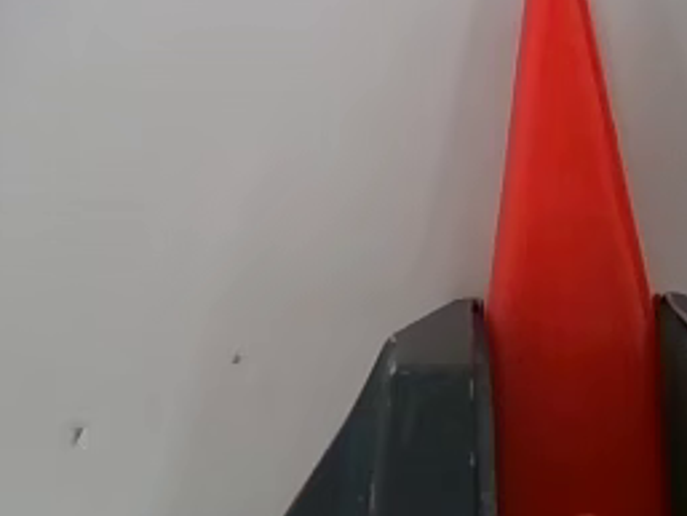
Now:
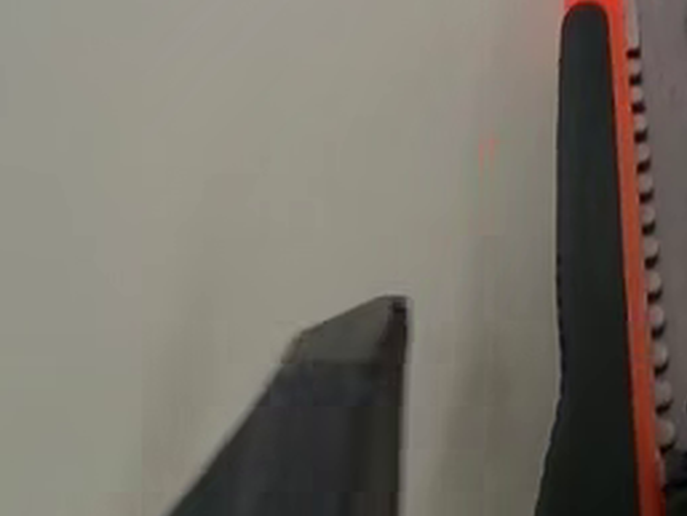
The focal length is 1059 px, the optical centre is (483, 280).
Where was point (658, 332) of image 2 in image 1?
moved
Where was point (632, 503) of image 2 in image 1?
moved
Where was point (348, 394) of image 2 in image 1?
on the gripper
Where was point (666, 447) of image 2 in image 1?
moved
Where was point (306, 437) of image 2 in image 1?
on the gripper
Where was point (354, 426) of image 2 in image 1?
on the gripper
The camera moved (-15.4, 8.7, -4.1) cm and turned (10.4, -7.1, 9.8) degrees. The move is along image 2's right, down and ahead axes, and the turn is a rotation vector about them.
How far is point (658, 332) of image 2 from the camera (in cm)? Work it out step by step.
Match in image 1: it moved, so can't triangulate
Depth by eye ≈ 12.3 cm
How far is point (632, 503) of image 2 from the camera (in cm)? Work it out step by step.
Match in image 1: it moved, so can't triangulate
Depth by eye ≈ 11.0 cm
